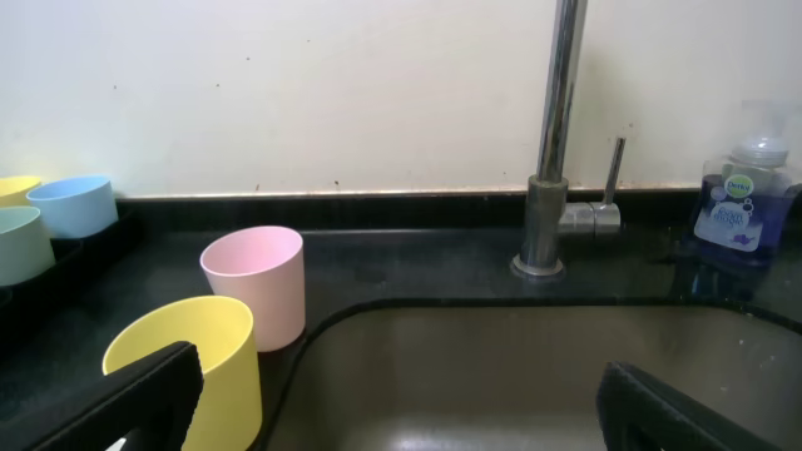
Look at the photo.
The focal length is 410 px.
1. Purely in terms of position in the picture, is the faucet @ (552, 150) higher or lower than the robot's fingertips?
The faucet @ (552, 150) is higher in the picture.
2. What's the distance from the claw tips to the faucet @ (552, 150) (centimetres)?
Close to 32 cm.
